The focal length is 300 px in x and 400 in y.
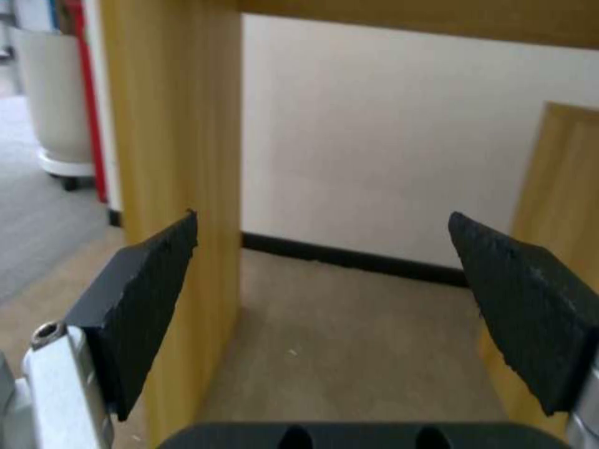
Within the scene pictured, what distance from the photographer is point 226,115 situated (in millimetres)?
559

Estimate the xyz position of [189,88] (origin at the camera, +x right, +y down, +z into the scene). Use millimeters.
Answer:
(-155, -143, 425)

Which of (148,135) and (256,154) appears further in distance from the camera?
(256,154)

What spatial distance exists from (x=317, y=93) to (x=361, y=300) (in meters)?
0.499

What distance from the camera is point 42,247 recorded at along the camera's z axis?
3.386 feet

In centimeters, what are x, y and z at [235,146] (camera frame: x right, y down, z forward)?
(-13.2, -11.9, 62.3)

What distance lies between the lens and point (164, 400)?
479 millimetres

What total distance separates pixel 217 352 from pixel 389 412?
0.389m

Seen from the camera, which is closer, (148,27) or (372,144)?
(148,27)

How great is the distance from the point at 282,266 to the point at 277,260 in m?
0.040

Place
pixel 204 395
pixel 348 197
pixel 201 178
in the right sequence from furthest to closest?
pixel 348 197 > pixel 204 395 > pixel 201 178

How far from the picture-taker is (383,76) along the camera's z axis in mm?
891

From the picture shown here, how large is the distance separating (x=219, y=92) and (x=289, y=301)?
525mm

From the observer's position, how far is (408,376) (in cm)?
73.0

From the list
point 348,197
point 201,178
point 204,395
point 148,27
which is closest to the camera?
point 148,27

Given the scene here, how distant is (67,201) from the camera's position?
1345 mm

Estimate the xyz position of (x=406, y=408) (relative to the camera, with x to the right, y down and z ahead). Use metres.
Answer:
(0.234, 0.304, 0.661)

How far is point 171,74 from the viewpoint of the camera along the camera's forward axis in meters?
0.383

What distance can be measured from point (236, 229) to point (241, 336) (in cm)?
21.8

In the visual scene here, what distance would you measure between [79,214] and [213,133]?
106.3 centimetres

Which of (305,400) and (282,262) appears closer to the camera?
(305,400)

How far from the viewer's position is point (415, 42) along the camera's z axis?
0.850 metres

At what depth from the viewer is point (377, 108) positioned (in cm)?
92.0
